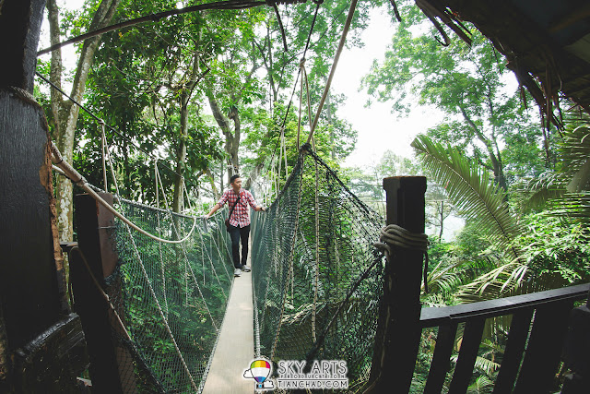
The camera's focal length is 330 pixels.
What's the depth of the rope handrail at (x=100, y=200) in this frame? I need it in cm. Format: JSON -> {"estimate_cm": 209.3}
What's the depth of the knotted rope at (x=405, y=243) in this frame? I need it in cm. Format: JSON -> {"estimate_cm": 150.7}
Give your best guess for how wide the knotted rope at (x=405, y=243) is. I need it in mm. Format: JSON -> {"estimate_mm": 167}
